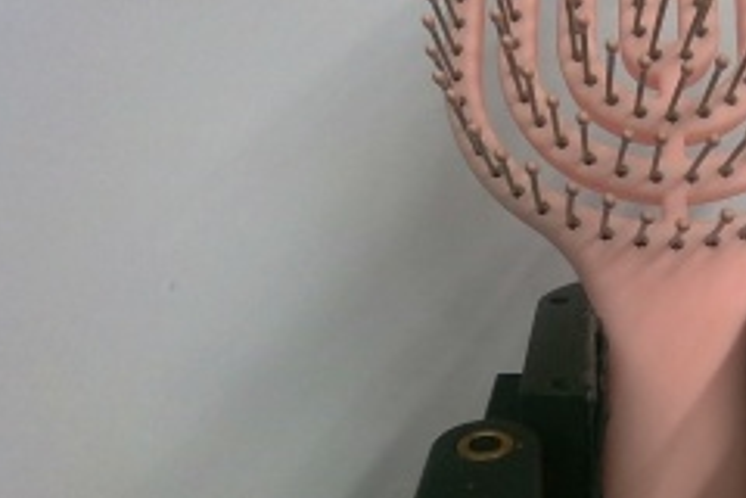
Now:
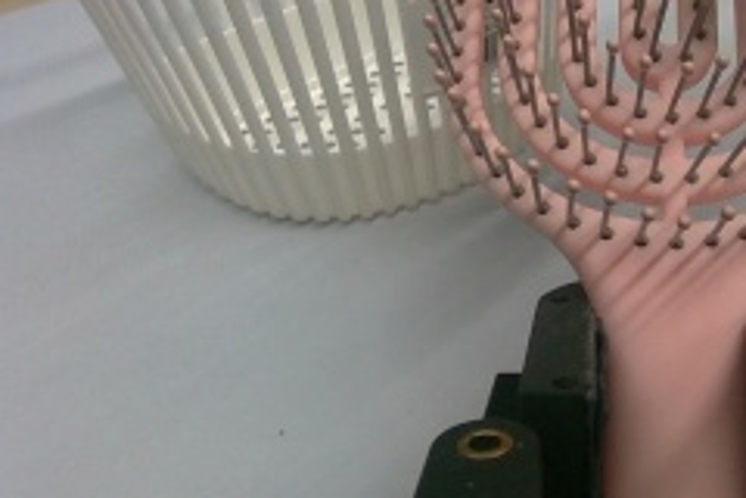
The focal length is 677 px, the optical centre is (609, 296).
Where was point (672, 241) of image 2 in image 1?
moved
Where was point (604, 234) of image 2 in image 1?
moved
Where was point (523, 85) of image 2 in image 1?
moved
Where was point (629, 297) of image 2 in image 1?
moved
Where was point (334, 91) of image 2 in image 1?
out of view
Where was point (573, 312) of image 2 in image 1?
on the gripper
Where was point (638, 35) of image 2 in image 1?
moved
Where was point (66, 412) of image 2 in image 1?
[316, 62]
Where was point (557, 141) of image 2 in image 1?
moved
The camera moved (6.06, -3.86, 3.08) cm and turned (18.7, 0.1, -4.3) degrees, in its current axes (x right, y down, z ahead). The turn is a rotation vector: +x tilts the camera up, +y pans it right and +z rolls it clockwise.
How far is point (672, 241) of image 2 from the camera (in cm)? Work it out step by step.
Match in image 1: it moved, so can't triangulate
Depth by eye ≈ 8.5 cm
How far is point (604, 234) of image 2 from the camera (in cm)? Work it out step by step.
Match in image 1: it moved, so can't triangulate
Depth by eye ≈ 8.4 cm
